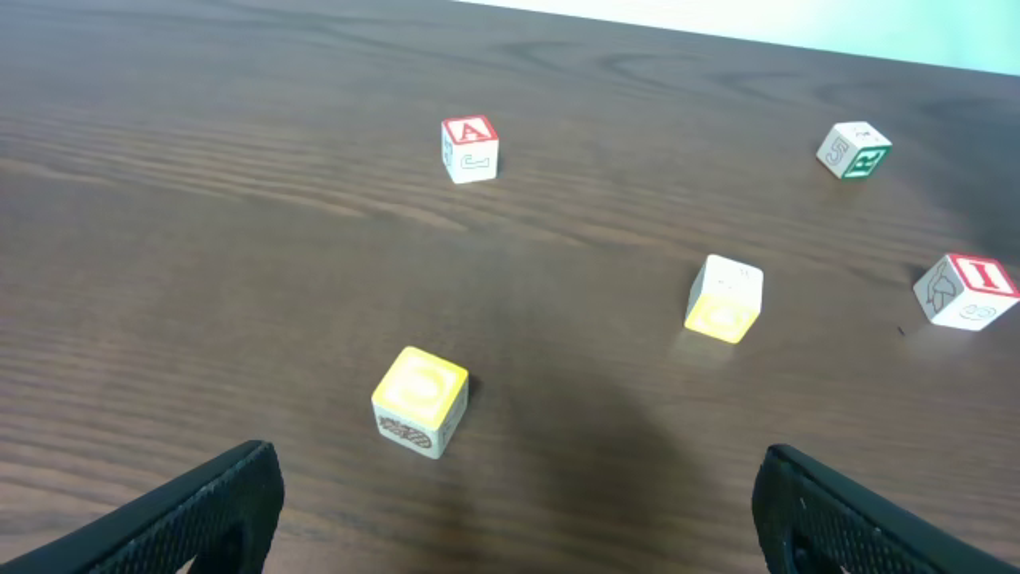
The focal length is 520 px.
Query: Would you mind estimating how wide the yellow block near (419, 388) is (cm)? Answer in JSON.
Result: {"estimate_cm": 2.9}
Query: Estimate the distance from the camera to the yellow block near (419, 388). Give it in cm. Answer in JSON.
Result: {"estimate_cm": 20.7}
